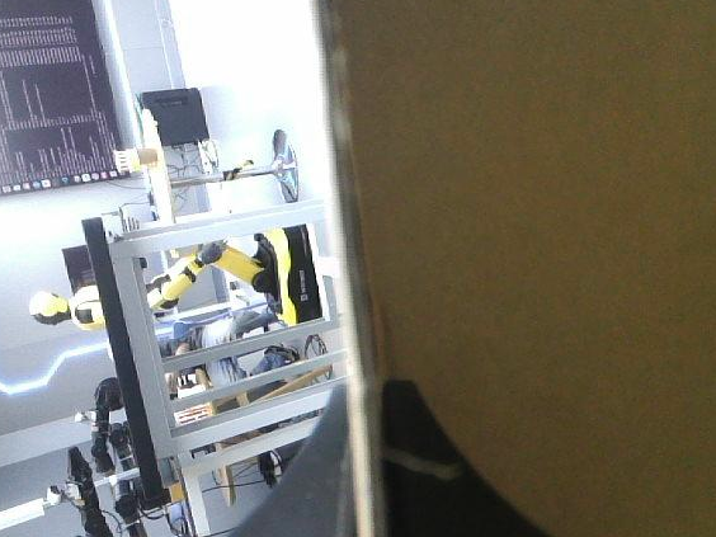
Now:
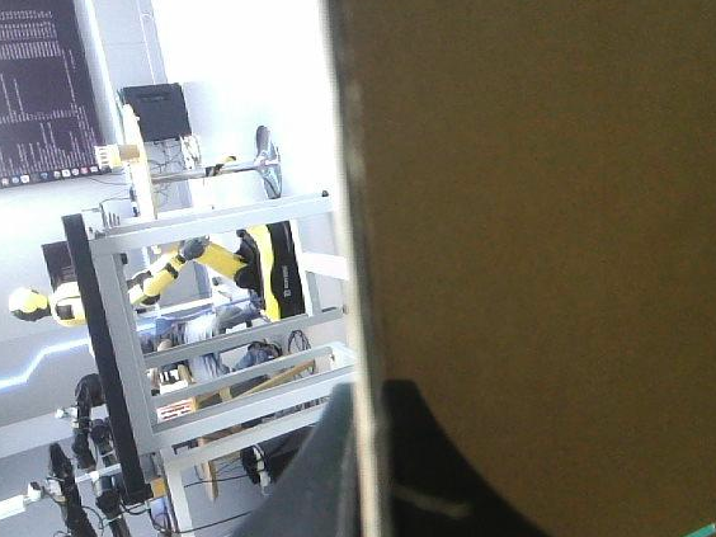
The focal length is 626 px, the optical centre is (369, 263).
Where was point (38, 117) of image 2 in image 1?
[59, 122]
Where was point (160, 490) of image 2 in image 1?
[178, 495]
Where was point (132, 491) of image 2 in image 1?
[150, 496]
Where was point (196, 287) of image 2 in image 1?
[213, 291]
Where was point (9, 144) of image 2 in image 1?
[30, 149]
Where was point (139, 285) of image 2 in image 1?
[157, 288]
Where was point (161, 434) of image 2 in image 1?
[180, 439]
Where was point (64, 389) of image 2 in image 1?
[83, 393]
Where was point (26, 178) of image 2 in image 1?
[46, 183]
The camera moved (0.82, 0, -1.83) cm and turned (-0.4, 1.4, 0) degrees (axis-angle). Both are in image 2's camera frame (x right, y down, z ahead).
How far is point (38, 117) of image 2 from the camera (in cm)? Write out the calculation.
Same point in image 1: (59, 122)
Lens distortion: small
Without the rotation = (59, 122) rotated by (0.4, -1.4, 0) degrees = (39, 116)
Shift in x = 39 - 38 = 1 px, too small to triangulate
Depth by eye ≈ 500.7 cm
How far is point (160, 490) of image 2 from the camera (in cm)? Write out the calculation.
Same point in image 1: (178, 495)
Lens distortion: small
Without the rotation = (178, 495) rotated by (0.4, -1.4, 0) degrees = (162, 492)
Shift in x = 162 - 160 = 2 px, too small to triangulate
Depth by eye ≈ 190.5 cm
